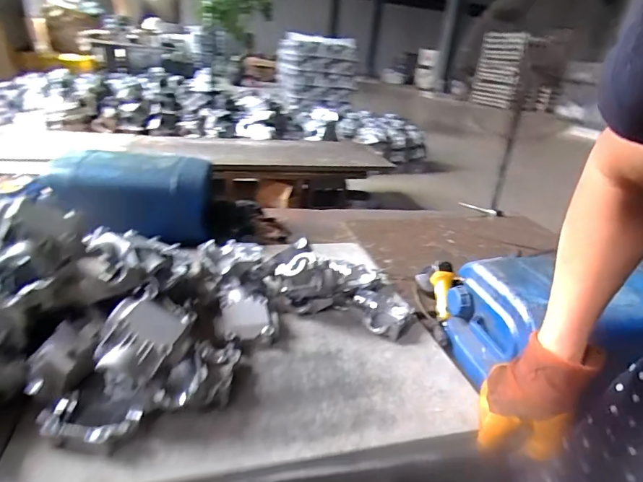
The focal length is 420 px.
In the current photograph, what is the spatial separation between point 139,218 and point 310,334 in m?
0.64

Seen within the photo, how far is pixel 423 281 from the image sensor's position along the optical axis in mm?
1135

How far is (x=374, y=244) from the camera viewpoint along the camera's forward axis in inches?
55.09

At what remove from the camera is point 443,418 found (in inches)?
29.10

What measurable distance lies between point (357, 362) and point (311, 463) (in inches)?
10.30

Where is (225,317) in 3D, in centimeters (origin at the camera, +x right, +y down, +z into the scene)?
(-19.8, 15.8, 87.6)

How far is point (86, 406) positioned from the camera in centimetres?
69.0

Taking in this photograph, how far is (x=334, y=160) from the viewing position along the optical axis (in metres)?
2.65

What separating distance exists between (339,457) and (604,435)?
367 mm

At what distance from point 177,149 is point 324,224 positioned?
4.774 feet

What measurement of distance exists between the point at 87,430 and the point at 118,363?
0.332 ft

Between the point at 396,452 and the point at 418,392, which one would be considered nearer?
the point at 396,452

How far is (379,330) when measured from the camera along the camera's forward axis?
93.9 centimetres

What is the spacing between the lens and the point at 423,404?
77.4 cm

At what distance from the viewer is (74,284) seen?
0.73 m

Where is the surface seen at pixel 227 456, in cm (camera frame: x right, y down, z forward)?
(-14.2, 32.6, 64.0)

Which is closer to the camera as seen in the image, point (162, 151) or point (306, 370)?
point (306, 370)

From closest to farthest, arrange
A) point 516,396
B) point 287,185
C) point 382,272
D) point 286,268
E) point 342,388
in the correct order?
point 516,396 < point 342,388 < point 286,268 < point 382,272 < point 287,185

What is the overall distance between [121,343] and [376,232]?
980 millimetres

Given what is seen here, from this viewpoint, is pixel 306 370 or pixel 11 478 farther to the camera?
pixel 306 370

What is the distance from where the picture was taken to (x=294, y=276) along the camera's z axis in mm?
904

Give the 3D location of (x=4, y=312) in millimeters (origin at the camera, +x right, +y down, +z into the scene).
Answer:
(-501, 114, 671)

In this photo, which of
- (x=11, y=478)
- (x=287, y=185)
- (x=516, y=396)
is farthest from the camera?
(x=287, y=185)
